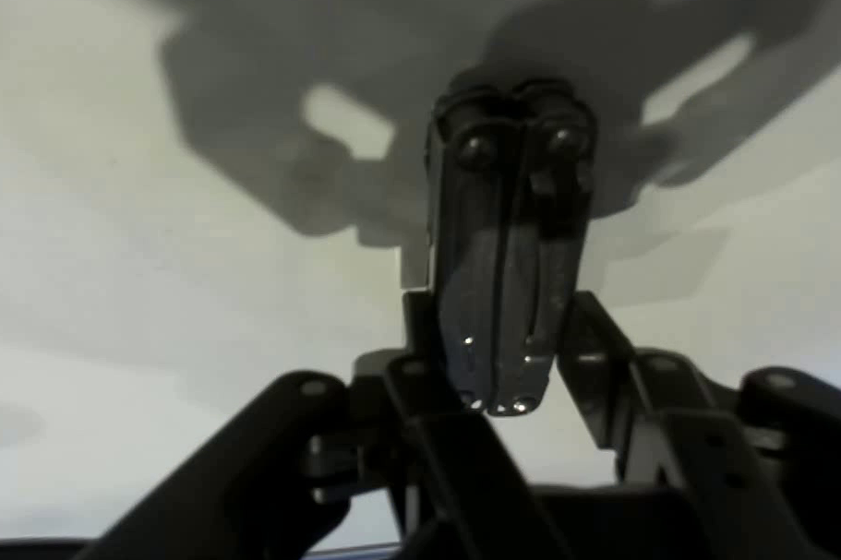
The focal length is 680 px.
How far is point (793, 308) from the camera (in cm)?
23.4
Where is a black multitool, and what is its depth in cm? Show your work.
Location: (506, 232)
Endpoints: (430, 239), (582, 252)
Apparent span = sqrt((582 - 430)**2 + (252 - 239)**2) = 153 px
True span ~ 3.2 cm
Distance = focal length * true span / apparent span = 680 * 3.2 / 153 = 14.2 cm
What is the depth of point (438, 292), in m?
0.149
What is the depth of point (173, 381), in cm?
20.4
